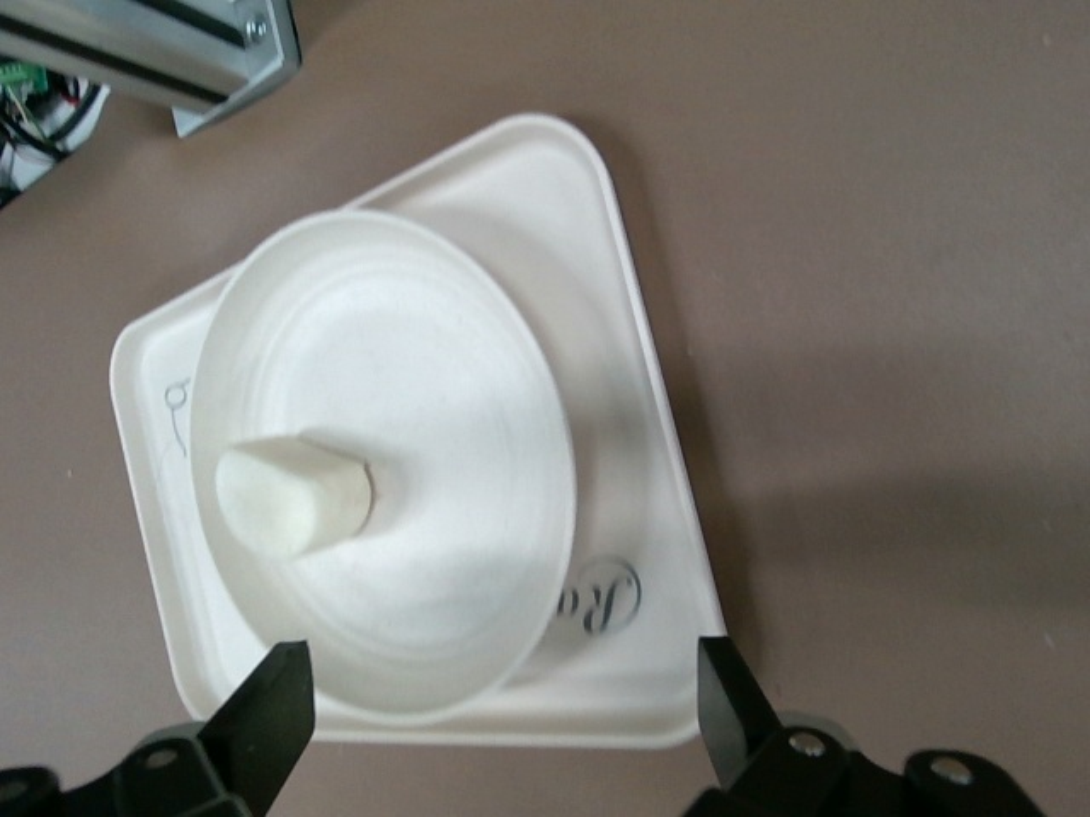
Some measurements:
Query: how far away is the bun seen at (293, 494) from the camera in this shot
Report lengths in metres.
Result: 0.257m
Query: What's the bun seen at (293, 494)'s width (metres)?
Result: 0.062m
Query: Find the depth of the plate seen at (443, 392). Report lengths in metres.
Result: 0.264m
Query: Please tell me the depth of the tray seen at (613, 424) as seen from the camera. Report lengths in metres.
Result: 0.231m
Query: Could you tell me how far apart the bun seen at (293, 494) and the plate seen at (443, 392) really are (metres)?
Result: 0.071m
